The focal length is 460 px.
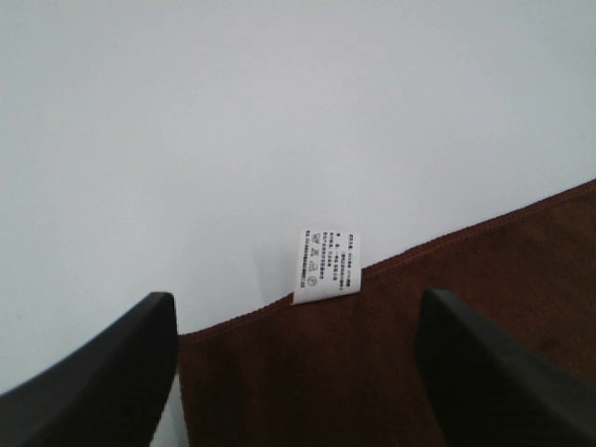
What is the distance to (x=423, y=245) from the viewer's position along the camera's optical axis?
218 millimetres

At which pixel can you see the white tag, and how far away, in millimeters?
(325, 266), 209 millimeters

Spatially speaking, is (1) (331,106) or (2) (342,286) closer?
(2) (342,286)

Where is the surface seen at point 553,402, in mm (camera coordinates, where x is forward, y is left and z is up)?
(70, -39, -30)

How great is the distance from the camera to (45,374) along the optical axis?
7.9 cm

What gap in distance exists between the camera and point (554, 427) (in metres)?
0.063

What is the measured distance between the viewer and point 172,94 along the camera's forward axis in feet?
0.995

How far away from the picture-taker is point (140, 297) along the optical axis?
21.0 centimetres

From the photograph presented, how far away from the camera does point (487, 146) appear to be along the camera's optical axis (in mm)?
256

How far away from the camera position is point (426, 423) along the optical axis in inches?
6.73

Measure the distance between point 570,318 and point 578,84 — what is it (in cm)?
16.4

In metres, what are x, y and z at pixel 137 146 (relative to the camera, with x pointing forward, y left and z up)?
(0.274, 0.094, 0.034)

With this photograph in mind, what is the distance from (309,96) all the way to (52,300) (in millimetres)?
183

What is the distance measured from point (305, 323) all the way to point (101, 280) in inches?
3.86

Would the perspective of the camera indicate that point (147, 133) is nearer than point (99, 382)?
No

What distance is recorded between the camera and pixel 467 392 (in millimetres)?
93

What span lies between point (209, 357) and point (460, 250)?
0.401ft

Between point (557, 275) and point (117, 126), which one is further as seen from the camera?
point (117, 126)
